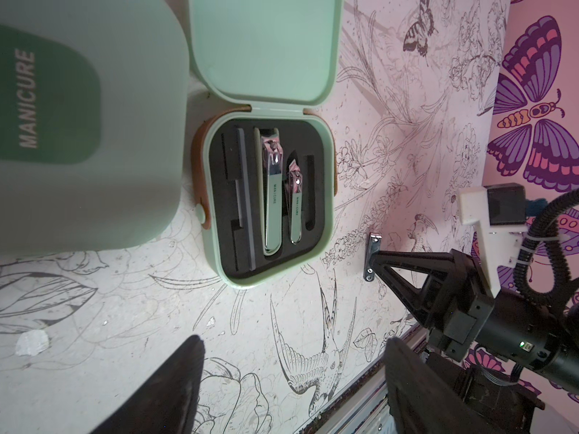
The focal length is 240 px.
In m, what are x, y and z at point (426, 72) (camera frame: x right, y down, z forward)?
(0.176, -0.174, 0.304)

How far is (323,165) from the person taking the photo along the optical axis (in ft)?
0.651

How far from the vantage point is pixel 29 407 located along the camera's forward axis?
4.87 inches

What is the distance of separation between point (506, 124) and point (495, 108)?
4.0 cm

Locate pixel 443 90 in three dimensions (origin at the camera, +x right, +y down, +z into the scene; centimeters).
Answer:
(22.3, -17.1, 34.2)

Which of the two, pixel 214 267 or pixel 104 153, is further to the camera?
pixel 214 267

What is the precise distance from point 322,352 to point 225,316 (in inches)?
5.37

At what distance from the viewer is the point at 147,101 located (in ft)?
0.355

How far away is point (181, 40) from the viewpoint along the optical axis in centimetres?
11.1

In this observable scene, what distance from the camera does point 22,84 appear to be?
0.281 feet

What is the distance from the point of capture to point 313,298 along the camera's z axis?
0.240 m

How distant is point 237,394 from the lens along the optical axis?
0.202m

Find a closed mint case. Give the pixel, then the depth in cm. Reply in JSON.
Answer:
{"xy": [55, 123], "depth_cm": 9.2}

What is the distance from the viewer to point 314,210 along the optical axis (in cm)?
20.3

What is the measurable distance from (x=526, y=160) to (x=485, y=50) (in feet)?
0.789

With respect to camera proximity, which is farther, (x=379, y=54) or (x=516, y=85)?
(x=516, y=85)

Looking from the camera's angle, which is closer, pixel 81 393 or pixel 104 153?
pixel 104 153

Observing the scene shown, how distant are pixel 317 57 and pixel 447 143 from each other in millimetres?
308
